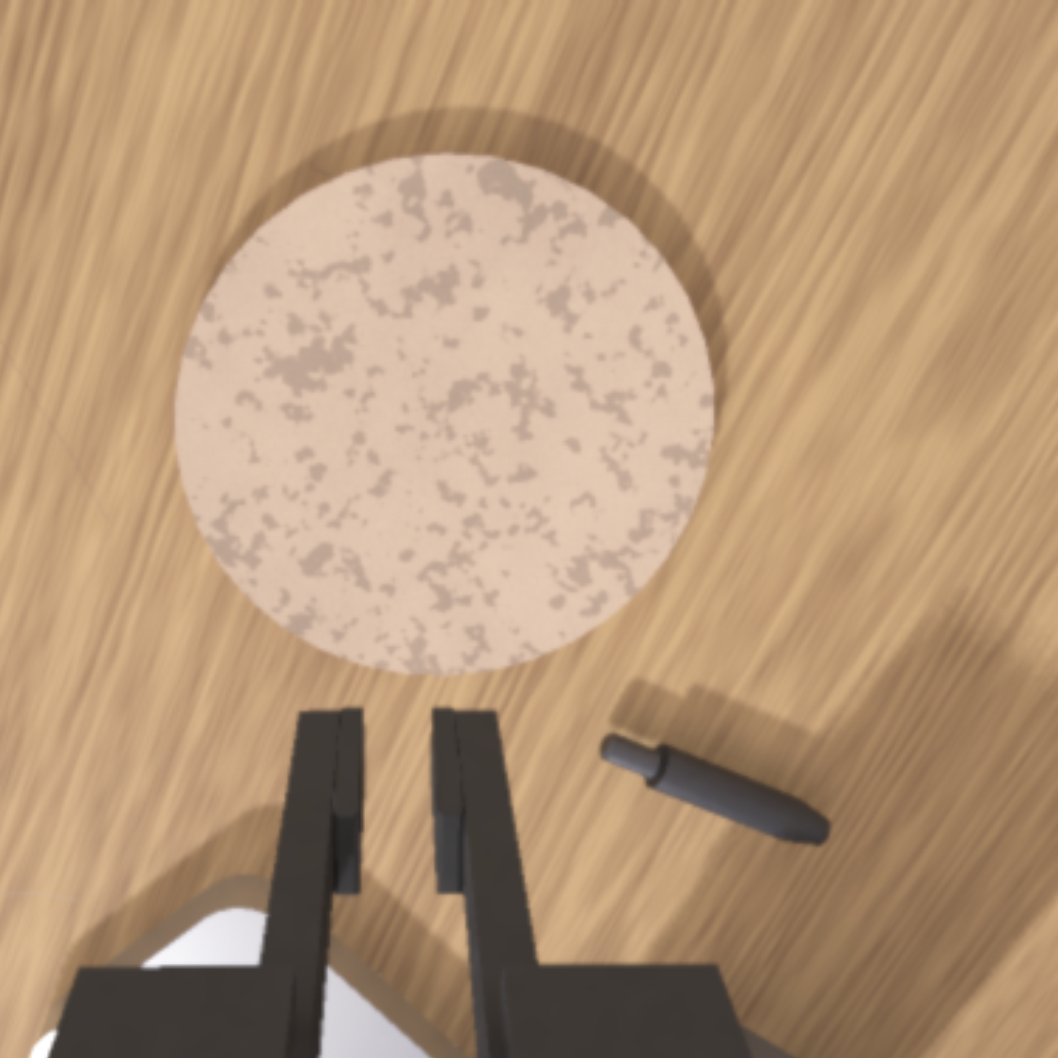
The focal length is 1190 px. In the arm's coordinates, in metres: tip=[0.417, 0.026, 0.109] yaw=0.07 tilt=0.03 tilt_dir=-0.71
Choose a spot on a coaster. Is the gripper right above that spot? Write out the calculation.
Coaster: at (444, 413)
Where the gripper would land: (386, 485)
Error right in the picture: about 0.010 m
Error up in the picture: about 0.012 m
Picture right, in the arm's axes = (cos(yaw), sin(yaw)) = (cos(0.07), sin(0.07)) = (0.998, 0.070)
Picture up, in the arm's axes = (-sin(yaw), cos(yaw)) = (-0.070, 0.998)
Move = error right * picture right + error up * picture up = 0.010 * (0.998, 0.070) + 0.012 * (-0.070, 0.998) = (0.009, 0.013) m
New position = tip + move = (0.417, 0.026) + (0.009, 0.013) = (0.426, 0.039) m
Length of the move = sqrt(0.009^2 + 0.013^2) = 0.016 m
Lined up (within 0.02 m)? 0.016 < 0.02, so yes
